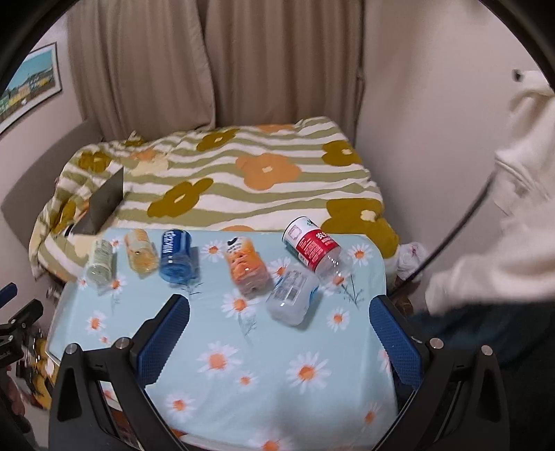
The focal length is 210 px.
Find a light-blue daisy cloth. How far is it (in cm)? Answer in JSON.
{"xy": [243, 379], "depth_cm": 25.8}
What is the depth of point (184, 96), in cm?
111.8
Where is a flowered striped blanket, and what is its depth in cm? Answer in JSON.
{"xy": [261, 177], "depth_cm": 88.2}
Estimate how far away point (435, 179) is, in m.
0.582
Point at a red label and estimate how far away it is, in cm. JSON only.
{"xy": [316, 243], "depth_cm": 34.7}
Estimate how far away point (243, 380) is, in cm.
25.6
